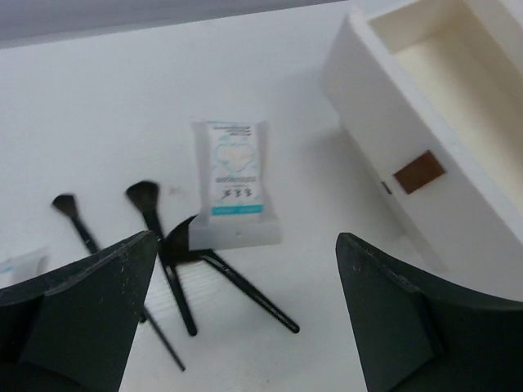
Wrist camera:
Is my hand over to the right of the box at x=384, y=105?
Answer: No
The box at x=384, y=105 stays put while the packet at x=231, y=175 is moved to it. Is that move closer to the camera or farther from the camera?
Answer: Closer
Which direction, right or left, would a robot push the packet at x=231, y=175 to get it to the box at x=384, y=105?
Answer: Right
